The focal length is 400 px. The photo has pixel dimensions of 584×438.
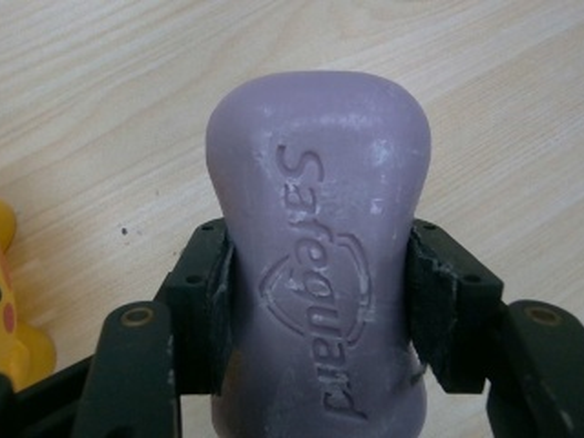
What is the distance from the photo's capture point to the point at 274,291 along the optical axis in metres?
0.082

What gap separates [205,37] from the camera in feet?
0.645

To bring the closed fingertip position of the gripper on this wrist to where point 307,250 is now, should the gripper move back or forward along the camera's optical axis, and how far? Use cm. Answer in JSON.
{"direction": "back", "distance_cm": 3.3}

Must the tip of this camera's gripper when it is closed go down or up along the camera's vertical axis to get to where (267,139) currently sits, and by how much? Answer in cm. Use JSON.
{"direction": "up", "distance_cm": 2.3}

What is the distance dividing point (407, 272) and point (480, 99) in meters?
0.156

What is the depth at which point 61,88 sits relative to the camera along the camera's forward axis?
0.604ft

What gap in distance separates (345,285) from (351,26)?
0.561ft

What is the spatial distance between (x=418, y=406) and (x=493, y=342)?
26mm

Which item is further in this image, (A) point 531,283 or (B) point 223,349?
(A) point 531,283

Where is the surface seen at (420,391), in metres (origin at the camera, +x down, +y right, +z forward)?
(0.038, 0.029, 0.088)

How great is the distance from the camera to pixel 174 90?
0.623 feet

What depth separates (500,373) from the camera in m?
0.068

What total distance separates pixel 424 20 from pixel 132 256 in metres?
0.191

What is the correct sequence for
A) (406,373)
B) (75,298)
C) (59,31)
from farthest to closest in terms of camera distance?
(59,31)
(75,298)
(406,373)

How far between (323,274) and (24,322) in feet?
0.490

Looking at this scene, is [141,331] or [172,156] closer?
[141,331]

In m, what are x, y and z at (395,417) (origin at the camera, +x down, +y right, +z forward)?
(0.041, 0.021, 0.082)

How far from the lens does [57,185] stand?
17.6 cm

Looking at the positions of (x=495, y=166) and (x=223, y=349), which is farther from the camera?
(x=495, y=166)

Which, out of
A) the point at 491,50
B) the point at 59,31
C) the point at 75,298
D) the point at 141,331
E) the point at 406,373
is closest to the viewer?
the point at 141,331

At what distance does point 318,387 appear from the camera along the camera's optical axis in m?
0.080

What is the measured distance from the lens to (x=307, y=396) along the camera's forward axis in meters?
0.080

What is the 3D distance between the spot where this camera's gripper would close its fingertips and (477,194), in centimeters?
12.0

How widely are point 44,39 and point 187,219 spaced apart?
0.114 m

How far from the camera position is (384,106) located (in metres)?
0.079

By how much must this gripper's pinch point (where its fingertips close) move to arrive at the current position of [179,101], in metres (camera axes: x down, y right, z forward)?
(-0.064, -0.061, 0.075)

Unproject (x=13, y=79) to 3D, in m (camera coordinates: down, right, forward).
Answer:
(-0.066, -0.131, 0.182)
